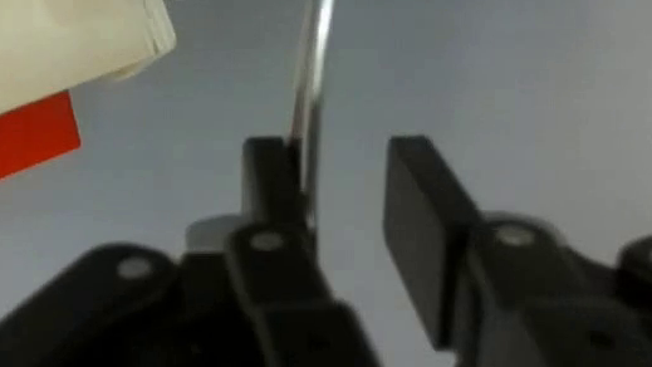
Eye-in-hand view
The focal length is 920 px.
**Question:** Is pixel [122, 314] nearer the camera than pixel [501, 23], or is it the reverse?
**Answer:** pixel [122, 314]

